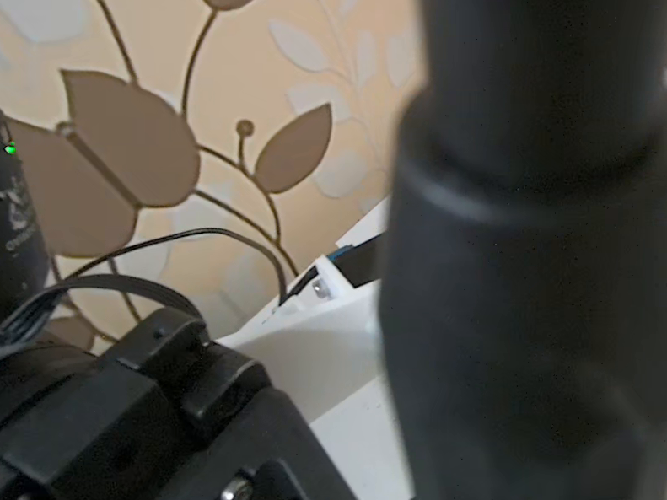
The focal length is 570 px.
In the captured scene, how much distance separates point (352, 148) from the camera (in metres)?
0.683

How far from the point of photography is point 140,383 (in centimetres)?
17.6

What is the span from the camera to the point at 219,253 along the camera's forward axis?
2.173 ft

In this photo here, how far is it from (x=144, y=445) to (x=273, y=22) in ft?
1.676

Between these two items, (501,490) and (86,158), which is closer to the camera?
(501,490)

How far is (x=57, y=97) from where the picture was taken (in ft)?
1.873

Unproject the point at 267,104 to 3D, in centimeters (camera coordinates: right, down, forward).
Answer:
(-6.0, -14.2, 63.4)

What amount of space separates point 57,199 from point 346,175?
0.264 m

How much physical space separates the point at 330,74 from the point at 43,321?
48.1cm

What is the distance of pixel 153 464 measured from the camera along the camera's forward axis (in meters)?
0.175

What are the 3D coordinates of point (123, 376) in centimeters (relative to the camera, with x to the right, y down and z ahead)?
(-5.1, 3.1, 17.9)

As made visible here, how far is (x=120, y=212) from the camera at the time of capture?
2.018 ft

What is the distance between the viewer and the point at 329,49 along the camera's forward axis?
2.098ft

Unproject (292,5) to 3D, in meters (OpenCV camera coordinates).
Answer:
(-0.037, -0.235, 0.614)

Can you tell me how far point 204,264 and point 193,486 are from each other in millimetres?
498

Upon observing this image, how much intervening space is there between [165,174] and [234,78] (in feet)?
0.354

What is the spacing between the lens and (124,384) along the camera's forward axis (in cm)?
17.7

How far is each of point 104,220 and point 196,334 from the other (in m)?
0.452

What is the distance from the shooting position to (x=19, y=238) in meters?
0.218
